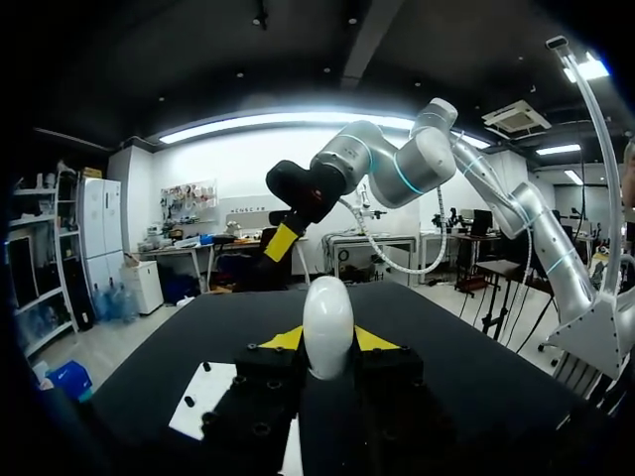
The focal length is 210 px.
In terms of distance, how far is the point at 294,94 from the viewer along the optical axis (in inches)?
95.25

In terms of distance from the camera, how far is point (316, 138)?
9.699 feet

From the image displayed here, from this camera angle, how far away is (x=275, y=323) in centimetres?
42.7

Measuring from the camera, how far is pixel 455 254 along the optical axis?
3.31 metres

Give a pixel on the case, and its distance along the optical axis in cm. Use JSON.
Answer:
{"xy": [327, 325], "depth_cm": 9.7}

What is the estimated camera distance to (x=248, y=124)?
7.989ft

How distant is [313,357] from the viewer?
10.0cm

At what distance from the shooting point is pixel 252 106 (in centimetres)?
240.6

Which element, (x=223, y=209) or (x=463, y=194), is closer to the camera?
(x=223, y=209)

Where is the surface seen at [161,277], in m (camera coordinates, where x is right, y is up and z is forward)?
(-2.421, -0.387, 2.219)

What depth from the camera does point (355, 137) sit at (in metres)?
0.36

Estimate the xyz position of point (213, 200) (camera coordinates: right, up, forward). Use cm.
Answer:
(-182.1, 75.5, 279.6)

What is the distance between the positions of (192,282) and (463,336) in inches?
116.34

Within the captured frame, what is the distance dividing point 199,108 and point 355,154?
325.7 centimetres

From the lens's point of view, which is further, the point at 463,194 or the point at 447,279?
the point at 463,194

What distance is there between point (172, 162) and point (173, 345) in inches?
149.54

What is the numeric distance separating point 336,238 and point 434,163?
205.9cm

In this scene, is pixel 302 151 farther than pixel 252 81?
Yes
